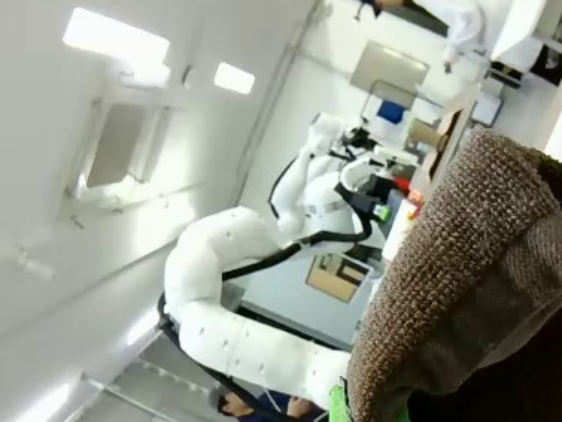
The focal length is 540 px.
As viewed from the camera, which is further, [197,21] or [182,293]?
[197,21]

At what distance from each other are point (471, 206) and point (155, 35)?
3222 mm

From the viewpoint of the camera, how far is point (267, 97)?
5517 mm

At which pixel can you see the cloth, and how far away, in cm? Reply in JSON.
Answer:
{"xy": [543, 318], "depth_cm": 11.1}

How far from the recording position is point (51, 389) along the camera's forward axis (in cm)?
322.2

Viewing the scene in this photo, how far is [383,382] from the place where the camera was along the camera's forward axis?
0.377 ft

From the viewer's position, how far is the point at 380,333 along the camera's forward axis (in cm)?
11.7

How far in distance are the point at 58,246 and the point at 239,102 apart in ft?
8.086

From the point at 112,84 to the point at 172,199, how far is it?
5.167 ft

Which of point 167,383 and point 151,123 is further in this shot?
point 167,383

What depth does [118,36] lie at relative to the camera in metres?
2.710

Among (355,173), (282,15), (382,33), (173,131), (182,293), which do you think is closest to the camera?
(182,293)

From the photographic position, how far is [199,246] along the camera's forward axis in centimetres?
104.3

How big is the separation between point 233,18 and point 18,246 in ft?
7.832

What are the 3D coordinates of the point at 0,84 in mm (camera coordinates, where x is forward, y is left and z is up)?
(2013, 1159, 531)

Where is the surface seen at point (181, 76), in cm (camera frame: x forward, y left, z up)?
(361.7, 68.9, 91.2)

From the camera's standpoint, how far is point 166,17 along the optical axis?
307.3 cm

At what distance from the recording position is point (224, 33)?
3958 mm
